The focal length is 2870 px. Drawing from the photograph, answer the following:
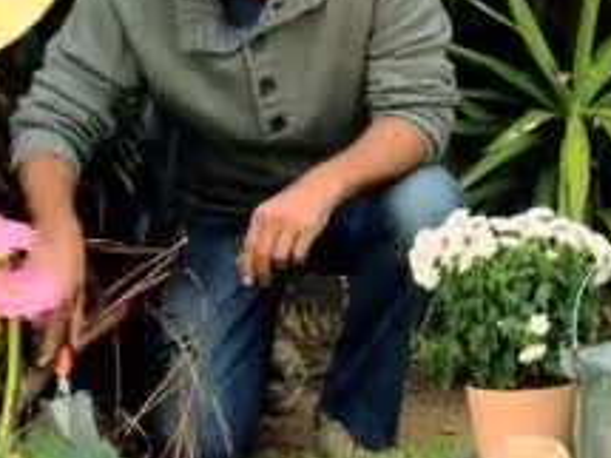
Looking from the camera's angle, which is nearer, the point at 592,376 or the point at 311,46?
the point at 592,376

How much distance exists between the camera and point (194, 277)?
5.26m

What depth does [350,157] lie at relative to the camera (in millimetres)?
4914

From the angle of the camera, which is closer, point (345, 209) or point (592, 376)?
point (592, 376)

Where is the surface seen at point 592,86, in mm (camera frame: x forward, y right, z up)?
(6359, 638, 316)

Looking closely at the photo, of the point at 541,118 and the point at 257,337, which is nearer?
the point at 257,337

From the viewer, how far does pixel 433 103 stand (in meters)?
5.04

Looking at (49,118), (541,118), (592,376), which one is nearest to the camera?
(592,376)

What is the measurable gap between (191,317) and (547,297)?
99 cm

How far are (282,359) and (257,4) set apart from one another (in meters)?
1.00

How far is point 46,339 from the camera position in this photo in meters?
4.88

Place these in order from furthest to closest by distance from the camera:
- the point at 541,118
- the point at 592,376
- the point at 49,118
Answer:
the point at 541,118 → the point at 49,118 → the point at 592,376

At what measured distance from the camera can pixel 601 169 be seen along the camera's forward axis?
6548 millimetres

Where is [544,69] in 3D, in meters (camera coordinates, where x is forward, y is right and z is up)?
(6.41, 0.53, 0.36)

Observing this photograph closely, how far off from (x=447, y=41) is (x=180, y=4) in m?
0.48

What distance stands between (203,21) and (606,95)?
167 cm

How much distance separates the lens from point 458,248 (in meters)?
4.49

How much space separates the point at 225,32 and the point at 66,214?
47cm

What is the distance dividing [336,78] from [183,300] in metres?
0.53

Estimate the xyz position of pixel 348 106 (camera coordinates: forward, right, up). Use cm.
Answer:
(510, 8, 22)

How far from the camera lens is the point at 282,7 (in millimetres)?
4981

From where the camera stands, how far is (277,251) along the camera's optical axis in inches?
189

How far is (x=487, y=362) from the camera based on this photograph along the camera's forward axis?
442 cm
